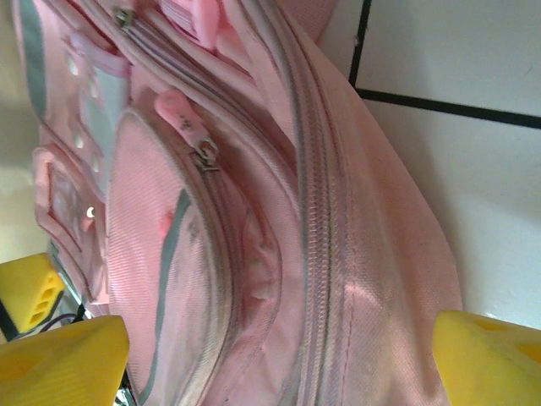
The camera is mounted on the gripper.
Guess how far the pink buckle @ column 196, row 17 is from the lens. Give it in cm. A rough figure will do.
Roughly 12 centimetres.

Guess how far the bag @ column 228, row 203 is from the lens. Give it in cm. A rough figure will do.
Roughly 14 centimetres.

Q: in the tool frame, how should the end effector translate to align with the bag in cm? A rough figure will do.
Left by 2 centimetres; up by 1 centimetre.

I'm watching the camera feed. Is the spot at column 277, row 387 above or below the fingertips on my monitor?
In the image, the spot at column 277, row 387 is below the fingertips.

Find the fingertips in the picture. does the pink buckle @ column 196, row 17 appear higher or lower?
In the picture, the pink buckle @ column 196, row 17 appears higher than the fingertips.

